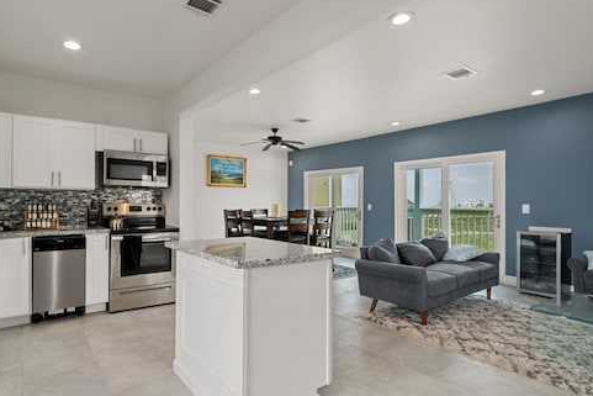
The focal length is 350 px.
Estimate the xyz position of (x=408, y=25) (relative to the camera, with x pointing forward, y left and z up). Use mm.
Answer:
(2770, -849, 1325)

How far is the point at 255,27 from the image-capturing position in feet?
9.37

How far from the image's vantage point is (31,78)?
3.75m

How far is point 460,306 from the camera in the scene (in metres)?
4.07

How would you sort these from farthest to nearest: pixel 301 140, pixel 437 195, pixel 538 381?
1. pixel 301 140
2. pixel 437 195
3. pixel 538 381

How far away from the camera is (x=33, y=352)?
2571 millimetres

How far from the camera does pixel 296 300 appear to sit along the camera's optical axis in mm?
1916

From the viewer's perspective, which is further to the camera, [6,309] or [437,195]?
[437,195]

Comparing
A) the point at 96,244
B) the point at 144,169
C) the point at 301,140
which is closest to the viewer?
the point at 96,244

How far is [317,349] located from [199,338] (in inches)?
28.8

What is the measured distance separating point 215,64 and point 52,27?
1412 mm

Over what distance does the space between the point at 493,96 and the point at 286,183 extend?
520cm

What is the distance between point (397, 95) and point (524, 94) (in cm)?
156

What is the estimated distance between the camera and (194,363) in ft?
7.00

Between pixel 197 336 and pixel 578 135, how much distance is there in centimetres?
518

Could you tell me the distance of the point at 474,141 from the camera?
5634 mm

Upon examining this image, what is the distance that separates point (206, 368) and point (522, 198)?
4.95m

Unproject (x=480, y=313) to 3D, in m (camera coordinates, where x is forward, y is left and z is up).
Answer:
(3.81, -1.93, -1.23)

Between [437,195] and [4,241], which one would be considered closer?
[4,241]

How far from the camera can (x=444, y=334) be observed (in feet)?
10.4

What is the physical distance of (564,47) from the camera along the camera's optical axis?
3246 millimetres

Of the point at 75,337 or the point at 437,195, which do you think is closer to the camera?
the point at 75,337

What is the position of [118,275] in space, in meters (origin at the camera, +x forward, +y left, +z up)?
(3.57, 1.92, -0.84)
